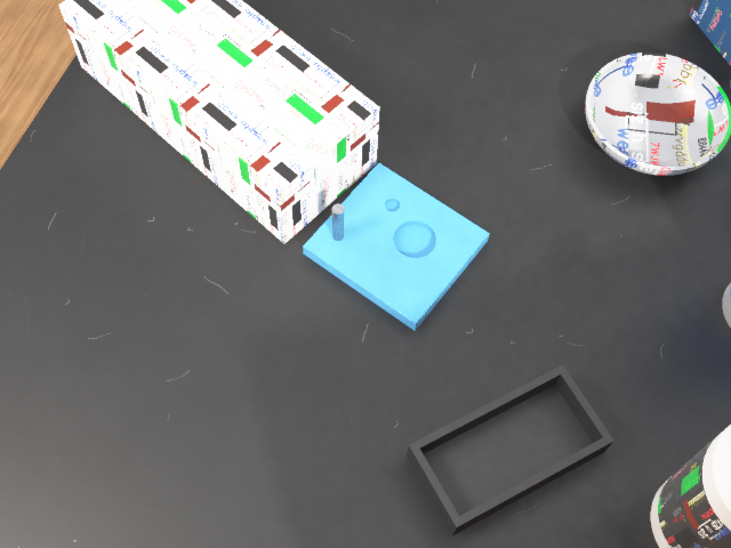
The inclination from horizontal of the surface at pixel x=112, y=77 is 90 deg.
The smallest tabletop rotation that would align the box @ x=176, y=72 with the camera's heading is 49 deg.
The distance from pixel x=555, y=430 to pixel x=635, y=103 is 26 centimetres.
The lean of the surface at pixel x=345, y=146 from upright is 0 deg.
